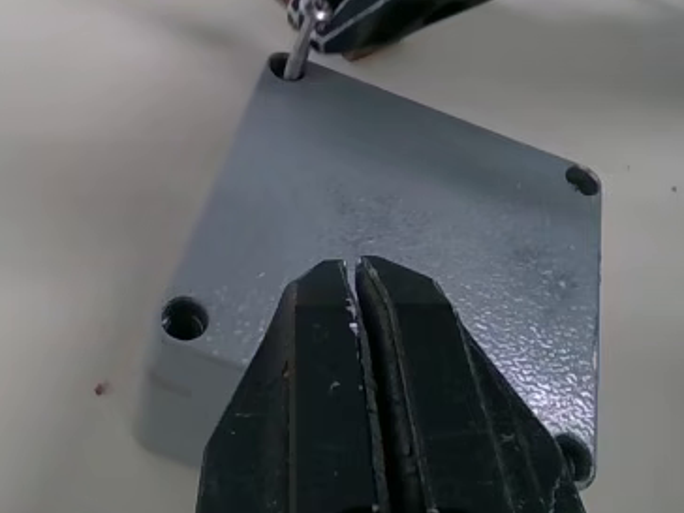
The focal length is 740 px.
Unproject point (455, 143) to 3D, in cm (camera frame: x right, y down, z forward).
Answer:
(2.3, -2.3, 15.4)

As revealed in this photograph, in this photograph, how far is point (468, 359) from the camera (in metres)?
0.071

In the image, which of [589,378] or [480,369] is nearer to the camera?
[480,369]

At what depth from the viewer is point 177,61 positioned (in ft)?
0.736

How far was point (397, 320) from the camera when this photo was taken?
75mm

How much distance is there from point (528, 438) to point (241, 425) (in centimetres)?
2.5

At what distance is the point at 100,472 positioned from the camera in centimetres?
15.1

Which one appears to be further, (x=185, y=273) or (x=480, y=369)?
(x=185, y=273)

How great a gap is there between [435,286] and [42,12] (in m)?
0.188

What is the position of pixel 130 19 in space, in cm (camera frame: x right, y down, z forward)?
(-6.7, -7.5, 22.8)

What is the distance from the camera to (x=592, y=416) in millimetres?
130

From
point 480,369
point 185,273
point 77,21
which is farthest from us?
point 77,21

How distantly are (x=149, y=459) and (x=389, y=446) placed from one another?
0.104 m

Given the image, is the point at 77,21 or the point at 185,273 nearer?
the point at 185,273

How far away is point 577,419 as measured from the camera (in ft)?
0.421

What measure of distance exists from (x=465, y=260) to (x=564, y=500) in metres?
0.082

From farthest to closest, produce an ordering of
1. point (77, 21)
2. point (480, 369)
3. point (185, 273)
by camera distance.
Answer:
point (77, 21) → point (185, 273) → point (480, 369)

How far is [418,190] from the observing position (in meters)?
0.147

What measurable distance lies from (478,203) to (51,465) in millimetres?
101

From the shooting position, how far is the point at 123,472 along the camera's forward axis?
15.2 cm

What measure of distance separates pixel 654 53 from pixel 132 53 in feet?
0.697

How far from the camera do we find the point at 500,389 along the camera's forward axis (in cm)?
7.0

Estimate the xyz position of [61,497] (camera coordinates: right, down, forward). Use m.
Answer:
(-0.056, 0.048, 0.146)
